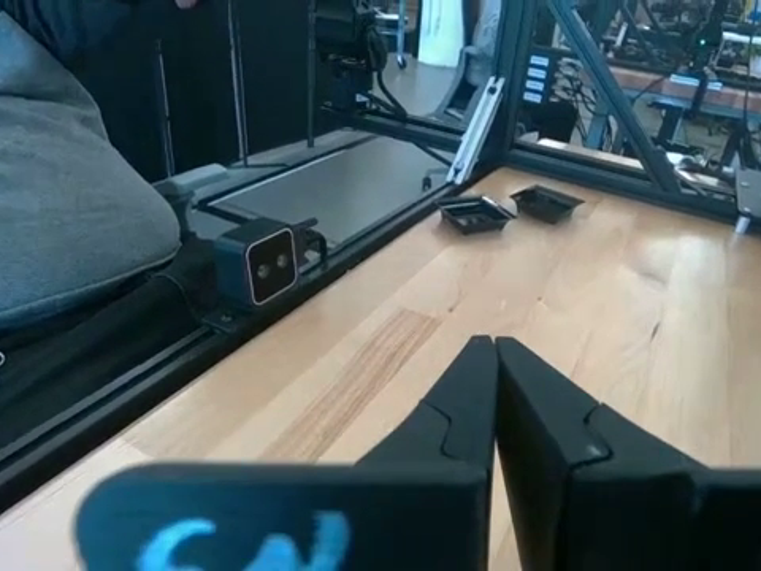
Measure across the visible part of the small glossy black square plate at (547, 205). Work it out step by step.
Actual span ≈ 6.4 cm
Opposite edges: (515, 193), (572, 214)
Span in pixels = √((572 - 515)² + (214 - 193)²) = 61 px
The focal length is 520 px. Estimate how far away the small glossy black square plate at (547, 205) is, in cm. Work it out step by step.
Distance = focal length · actual span / span in pixels = 520 · 6.4 / 61 = 54.6 cm
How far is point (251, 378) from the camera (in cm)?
28.9
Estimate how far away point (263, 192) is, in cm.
234.2
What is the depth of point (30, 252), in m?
0.448
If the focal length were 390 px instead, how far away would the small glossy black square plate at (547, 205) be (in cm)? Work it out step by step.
Distance = focal length · actual span / span in pixels = 390 · 6.4 / 61 = 40.9 cm
